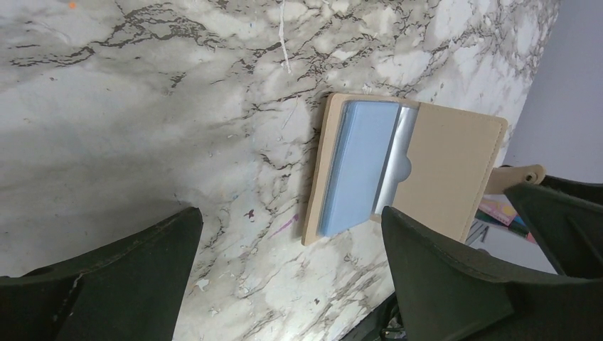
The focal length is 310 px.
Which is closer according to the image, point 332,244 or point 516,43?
point 332,244

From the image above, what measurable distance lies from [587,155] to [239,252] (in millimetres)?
633

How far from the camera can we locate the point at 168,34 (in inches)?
4.53

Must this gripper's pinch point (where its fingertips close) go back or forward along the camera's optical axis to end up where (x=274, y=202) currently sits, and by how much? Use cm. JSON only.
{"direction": "forward", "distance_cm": 3.9}

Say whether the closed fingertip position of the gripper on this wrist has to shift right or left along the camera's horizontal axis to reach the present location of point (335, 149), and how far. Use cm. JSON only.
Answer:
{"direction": "right", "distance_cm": 2.7}

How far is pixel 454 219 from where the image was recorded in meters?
0.226

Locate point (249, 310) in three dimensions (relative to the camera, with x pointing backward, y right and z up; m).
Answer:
(-0.211, -0.037, -0.094)

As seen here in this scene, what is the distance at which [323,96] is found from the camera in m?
0.185

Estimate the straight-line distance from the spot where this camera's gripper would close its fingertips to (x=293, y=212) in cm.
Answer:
5.6

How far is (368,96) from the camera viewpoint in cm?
21.0

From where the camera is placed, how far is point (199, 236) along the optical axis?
0.146 meters

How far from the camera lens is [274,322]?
0.237 m

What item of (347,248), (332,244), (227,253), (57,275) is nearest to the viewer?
(57,275)

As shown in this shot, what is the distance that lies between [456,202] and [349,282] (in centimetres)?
13.7

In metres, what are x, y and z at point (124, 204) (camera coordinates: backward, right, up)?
(-0.126, -0.074, -0.013)

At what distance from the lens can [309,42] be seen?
16.3 centimetres

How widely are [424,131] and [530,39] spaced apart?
363 mm

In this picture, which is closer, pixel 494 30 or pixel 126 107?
pixel 126 107

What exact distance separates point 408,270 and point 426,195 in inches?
5.34

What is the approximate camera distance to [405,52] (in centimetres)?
22.9

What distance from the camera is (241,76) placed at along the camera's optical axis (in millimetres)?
142

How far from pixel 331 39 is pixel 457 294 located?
0.145 meters

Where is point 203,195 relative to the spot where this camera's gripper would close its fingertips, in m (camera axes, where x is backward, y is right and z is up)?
(-0.002, -0.043, 0.009)

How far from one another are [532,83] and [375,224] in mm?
480

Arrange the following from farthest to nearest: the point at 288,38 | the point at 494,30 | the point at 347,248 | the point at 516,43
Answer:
the point at 516,43, the point at 494,30, the point at 347,248, the point at 288,38

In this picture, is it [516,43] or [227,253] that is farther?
[516,43]

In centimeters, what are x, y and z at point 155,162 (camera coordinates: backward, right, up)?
(-12.9, -6.3, 0.5)
